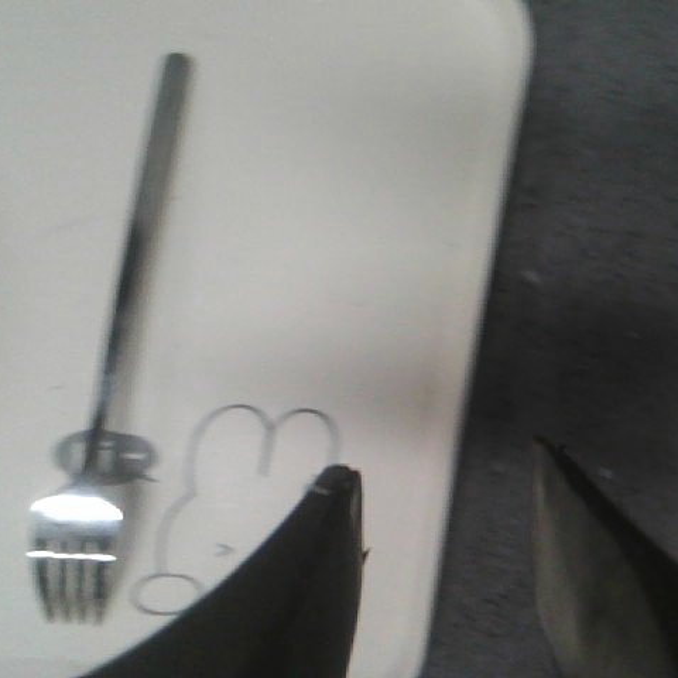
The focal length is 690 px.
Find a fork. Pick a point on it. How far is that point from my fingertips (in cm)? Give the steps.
Where the fingertips would meet: at (455, 513), depth ~ 11.7 cm
Fork: at (79, 519), depth ~ 22.5 cm
Forward = object depth - fingertip depth = 22.5 - 11.7 = 10.8 cm
Right of the fingertips ~ -11.8 cm
Down from the fingertips ~ 3.1 cm
Total distance = sqrt(forward**2 + right**2 + down**2) = sqrt(10.8**2 + (-11.8)**2 + 3.1**2) = 16.3 cm
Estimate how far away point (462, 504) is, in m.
0.241
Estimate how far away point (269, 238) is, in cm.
23.3
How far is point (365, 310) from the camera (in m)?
0.236
